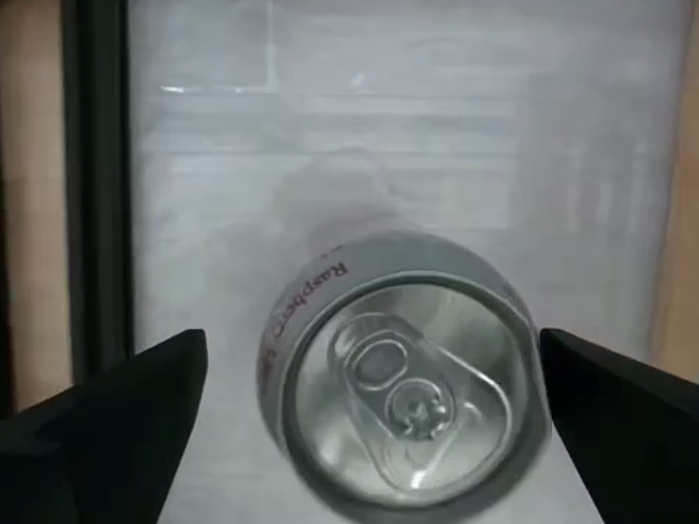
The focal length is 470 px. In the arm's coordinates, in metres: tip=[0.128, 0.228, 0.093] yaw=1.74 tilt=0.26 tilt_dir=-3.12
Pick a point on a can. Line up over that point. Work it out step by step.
Can: at (404, 382)
Where the gripper would land: (366, 349)
Error right in the image ~ 0.007 m
Error up in the image ~ -0.005 m
Image right, in the arm's axes = (cos(yaw), sin(yaw)) = (cos(1.74), sin(1.74)) = (-0.168, 0.986)
Image up, in the arm's axes = (-sin(yaw), cos(yaw)) = (-0.986, -0.168)
Move = error right * image right + error up * image up = 0.007 * (-0.168, 0.986) + (-0.005) * (-0.986, -0.168) = (0.004, 0.008) m
Goal = tip + move = (0.128, 0.228) + (0.004, 0.008) = (0.132, 0.236) m
Distance to move = sqrt(0.004**2 + 0.008**2) = 0.009 m
Lined up to begin with (within 0.02 m)? 0.009 < 0.02, so yes
